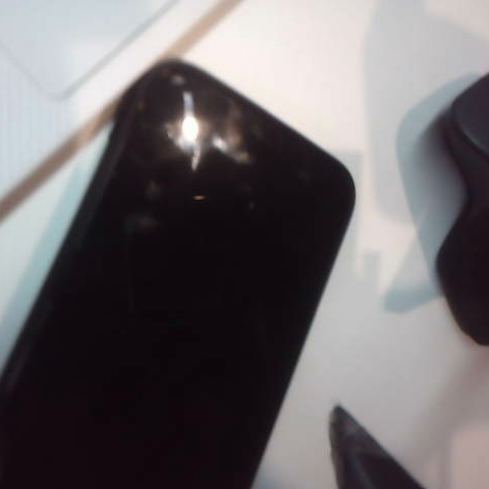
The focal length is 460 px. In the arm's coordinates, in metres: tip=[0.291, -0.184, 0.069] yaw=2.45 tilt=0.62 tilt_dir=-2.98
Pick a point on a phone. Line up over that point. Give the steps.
Phone: pixel (181, 307)
Spot straight below the gripper: (122, 380)
Gap right in the image ~ 0.017 m
Gap up in the image ~ 0.019 m
Image right, in the arm's axes = (cos(yaw), sin(yaw)) = (cos(2.45), sin(2.45)) = (-0.770, 0.638)
Image up, in the arm's axes = (-sin(yaw), cos(yaw)) = (-0.638, -0.770)
Move = gap right * image right + gap up * image up = 0.017 * (-0.770, 0.638) + 0.019 * (-0.638, -0.770) = (-0.025, -0.004) m
Goal = tip + move = (0.291, -0.184) + (-0.025, -0.004) = (0.266, -0.188) m
Distance to move = sqrt((-0.025)**2 + (-0.004)**2) = 0.025 m
Lined up before moving (within 0.02 m)? 0.025 >= 0.02, so no
